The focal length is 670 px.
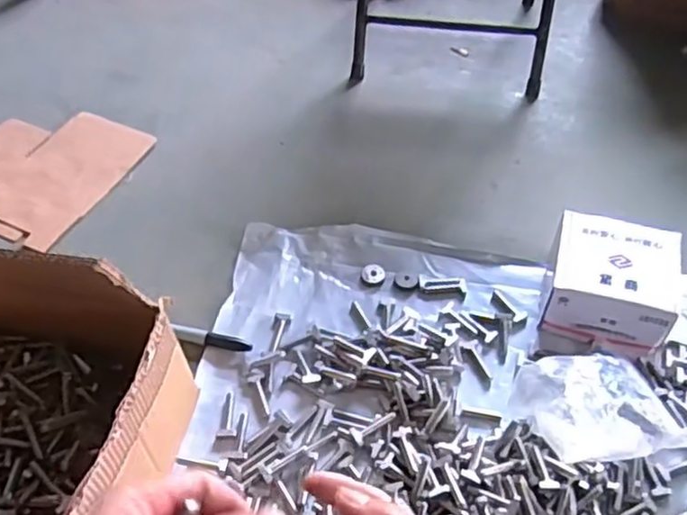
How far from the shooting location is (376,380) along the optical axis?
78.5cm

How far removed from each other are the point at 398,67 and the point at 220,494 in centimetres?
100.3

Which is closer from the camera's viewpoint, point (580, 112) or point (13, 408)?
point (13, 408)

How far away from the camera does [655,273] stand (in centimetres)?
78.1

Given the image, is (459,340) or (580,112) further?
(580,112)

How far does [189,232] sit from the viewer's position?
95.1cm

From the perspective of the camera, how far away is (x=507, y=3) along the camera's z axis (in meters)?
1.328

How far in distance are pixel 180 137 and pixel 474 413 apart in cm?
63.6

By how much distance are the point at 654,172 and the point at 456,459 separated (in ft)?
1.877

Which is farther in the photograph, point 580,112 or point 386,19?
point 386,19

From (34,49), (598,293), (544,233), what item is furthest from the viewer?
(34,49)

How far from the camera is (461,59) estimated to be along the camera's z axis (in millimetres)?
1218

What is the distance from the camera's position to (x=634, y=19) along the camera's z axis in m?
1.248

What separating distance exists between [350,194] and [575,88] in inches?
18.82

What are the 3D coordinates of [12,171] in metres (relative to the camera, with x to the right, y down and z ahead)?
(-0.502, -0.131, 1.046)

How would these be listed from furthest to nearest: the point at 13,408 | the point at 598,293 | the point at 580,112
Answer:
the point at 580,112 > the point at 598,293 > the point at 13,408

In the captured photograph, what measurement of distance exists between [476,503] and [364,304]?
0.292 metres

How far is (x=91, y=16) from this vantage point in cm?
135.9

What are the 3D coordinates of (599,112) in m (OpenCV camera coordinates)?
(0.432, -0.245, 1.118)

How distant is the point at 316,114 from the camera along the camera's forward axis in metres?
1.116

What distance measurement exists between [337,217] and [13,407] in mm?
476

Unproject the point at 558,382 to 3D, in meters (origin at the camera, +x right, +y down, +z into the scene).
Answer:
(0.214, 0.124, 0.659)

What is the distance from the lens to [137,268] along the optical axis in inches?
36.09
